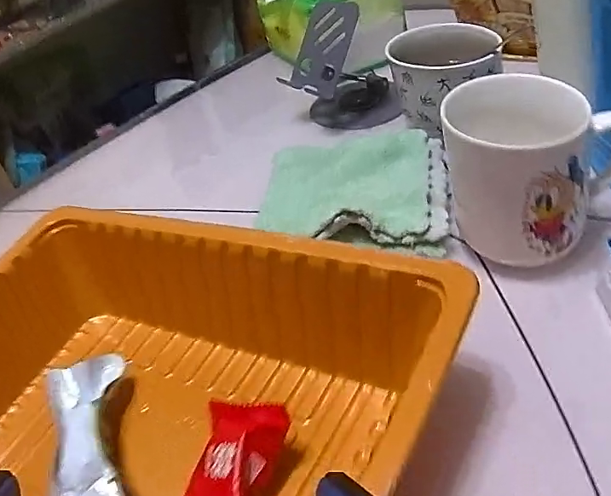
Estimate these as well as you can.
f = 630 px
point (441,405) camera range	30 cm
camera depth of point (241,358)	34 cm
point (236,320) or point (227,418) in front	point (227,418)
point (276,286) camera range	31 cm
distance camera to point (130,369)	35 cm
